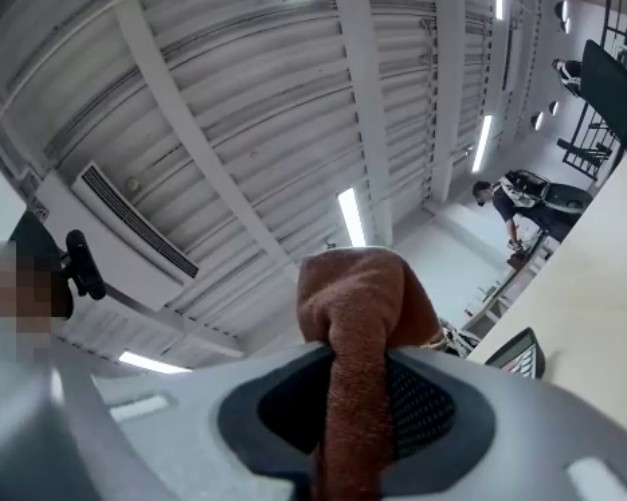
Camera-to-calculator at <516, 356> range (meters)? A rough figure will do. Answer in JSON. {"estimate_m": 0.2}
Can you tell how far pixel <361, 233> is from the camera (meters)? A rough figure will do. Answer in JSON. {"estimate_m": 2.5}
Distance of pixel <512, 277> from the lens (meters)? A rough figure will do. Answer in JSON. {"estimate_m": 1.3}
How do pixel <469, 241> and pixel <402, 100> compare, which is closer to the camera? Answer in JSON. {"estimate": "pixel <402, 100>"}
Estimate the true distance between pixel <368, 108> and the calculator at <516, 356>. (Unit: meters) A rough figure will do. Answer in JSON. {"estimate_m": 2.5}
